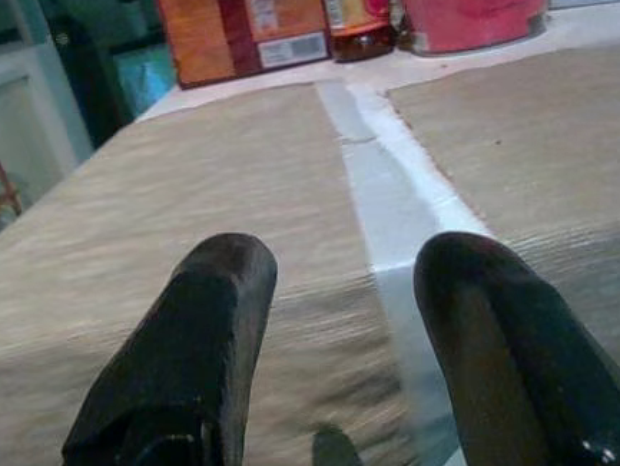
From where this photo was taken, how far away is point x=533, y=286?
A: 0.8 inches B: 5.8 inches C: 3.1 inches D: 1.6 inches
C
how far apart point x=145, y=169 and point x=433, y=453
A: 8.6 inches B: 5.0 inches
A
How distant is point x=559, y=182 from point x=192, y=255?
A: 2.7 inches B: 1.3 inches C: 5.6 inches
C
